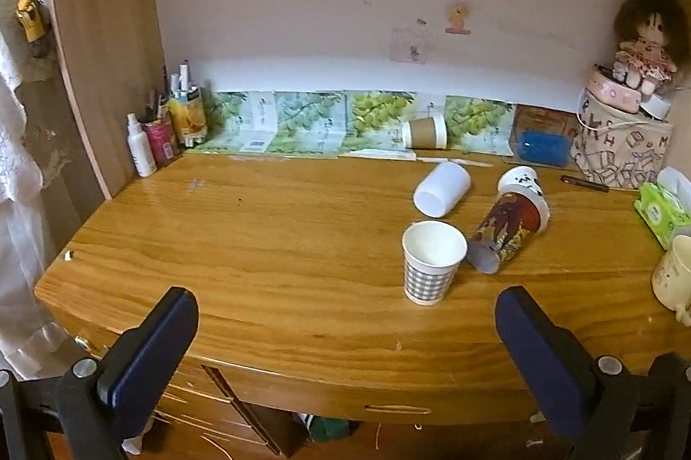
- grip width for the white cup at (446,184): 6.1 centimeters
- the tissue box at (650,207) → the printed cup at (433,246) length: 46.9 centimeters
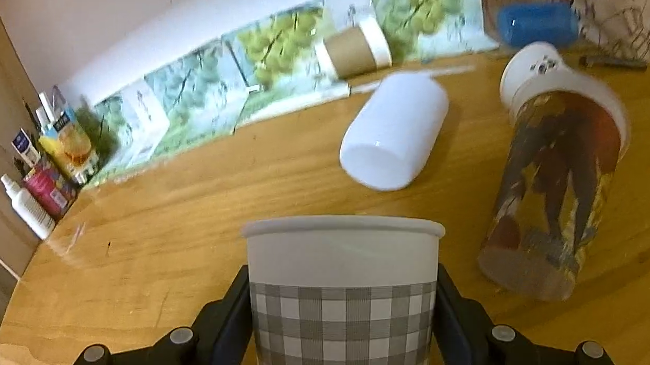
- the white cup at (386,146) → the printed cup at (343,291) length: 14.6 centimeters
